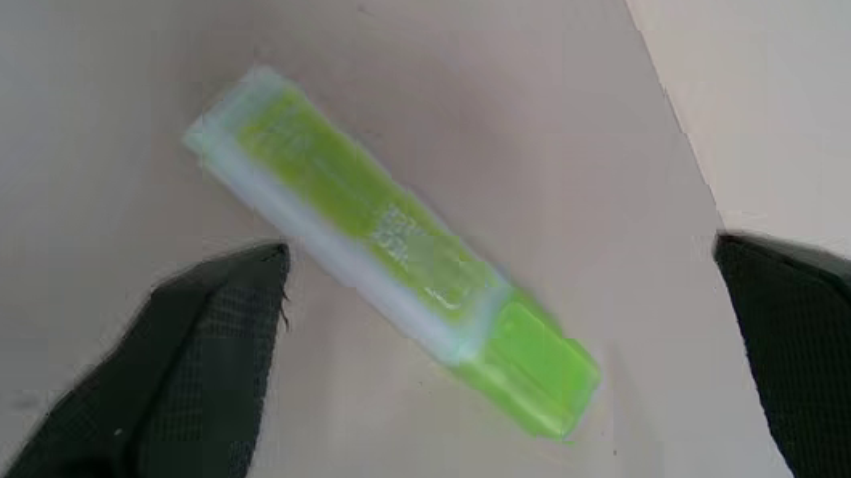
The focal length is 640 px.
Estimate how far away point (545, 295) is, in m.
0.202
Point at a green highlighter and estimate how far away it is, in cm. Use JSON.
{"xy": [264, 138], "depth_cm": 14.9}
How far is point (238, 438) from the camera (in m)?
0.079
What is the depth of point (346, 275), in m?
0.158
